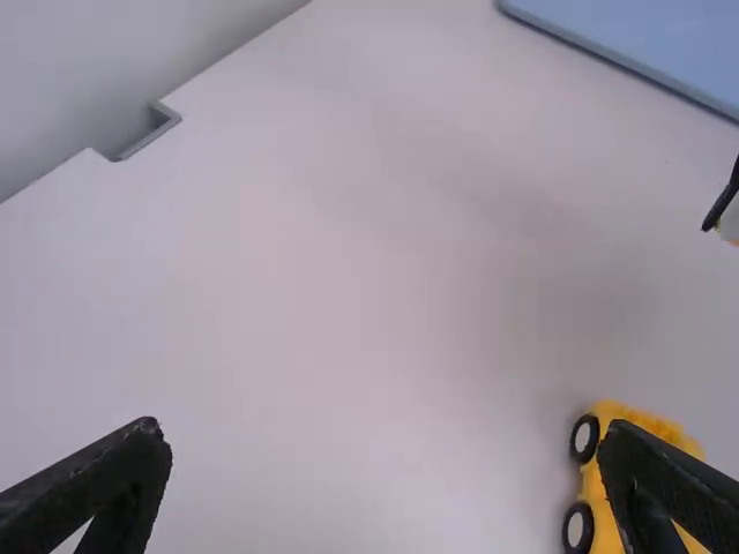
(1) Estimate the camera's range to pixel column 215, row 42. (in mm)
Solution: 413
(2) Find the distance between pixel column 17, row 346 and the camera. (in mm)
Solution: 257
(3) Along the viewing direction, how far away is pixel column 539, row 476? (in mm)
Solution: 252
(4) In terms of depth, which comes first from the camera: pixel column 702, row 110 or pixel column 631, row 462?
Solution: pixel column 631, row 462
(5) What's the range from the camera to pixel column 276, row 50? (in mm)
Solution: 413
